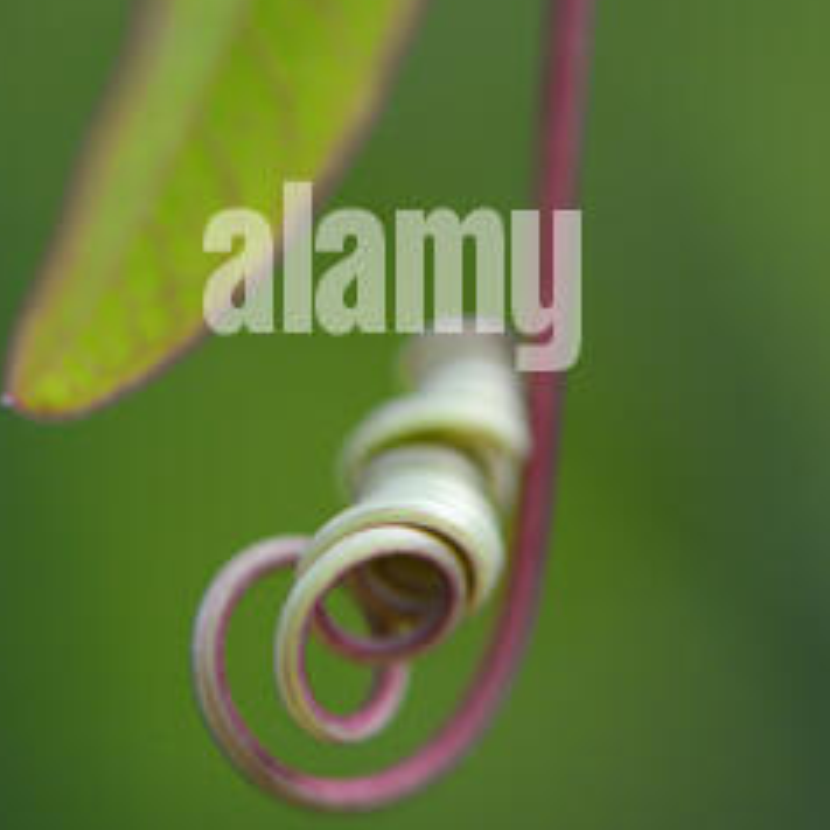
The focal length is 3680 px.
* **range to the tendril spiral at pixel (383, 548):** 5.7 inches.
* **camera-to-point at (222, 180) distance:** 5.5 inches.
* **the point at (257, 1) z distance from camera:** 5.6 inches.
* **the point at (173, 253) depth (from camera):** 5.5 inches.
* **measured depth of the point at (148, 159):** 5.5 inches.
